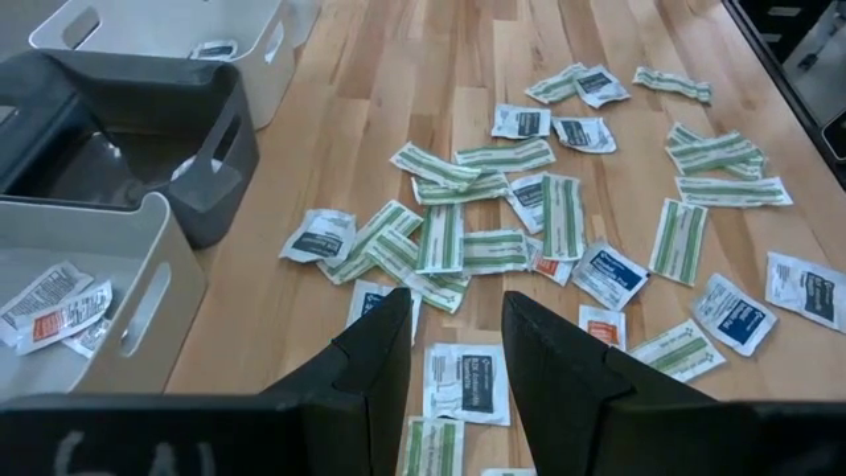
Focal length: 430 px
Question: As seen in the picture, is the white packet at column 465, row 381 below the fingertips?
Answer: yes

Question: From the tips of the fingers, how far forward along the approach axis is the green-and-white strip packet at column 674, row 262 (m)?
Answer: about 0.215 meters

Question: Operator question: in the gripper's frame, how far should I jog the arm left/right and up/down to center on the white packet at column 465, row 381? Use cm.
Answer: right by 1.6 centimeters; down by 12.6 centimeters

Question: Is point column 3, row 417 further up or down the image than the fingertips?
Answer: down

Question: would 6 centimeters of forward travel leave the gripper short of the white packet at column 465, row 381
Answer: yes

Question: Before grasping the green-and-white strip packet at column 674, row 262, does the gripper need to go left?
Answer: no

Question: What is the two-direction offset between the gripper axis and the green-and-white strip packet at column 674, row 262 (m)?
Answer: right by 0.186 meters; down by 0.075 meters

